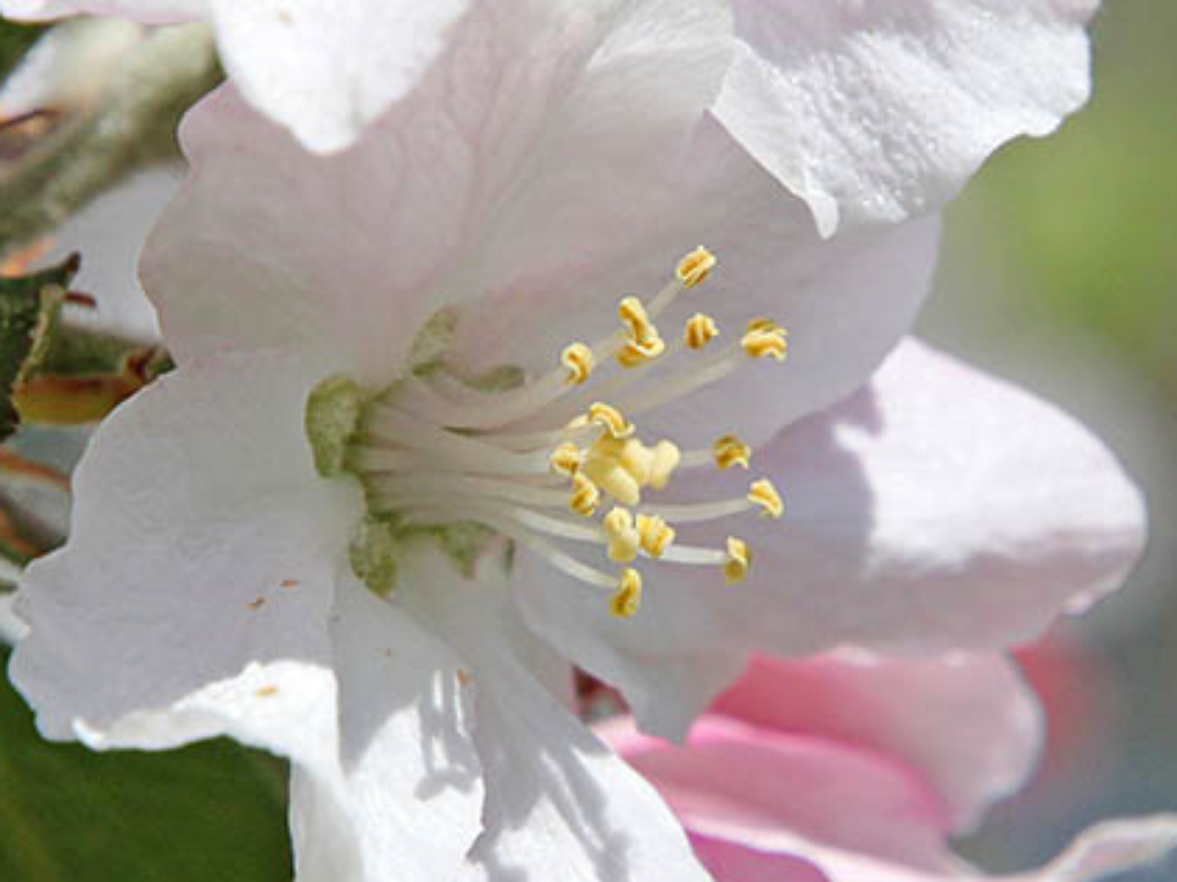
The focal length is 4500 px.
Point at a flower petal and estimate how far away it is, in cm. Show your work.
Pixel: (877, 540)
Edge pixels: (570, 651), (1111, 456)
Size in the image = √((1111 - 570)² + (651 - 456)²) = 575 px
Physical size ≈ 1.7 cm
Distance = focal length · physical size / size in the image = 4500 · 1.7 / 575 = 13.3 cm
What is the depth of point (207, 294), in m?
0.114
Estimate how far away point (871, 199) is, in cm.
11.7
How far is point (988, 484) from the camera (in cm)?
13.4
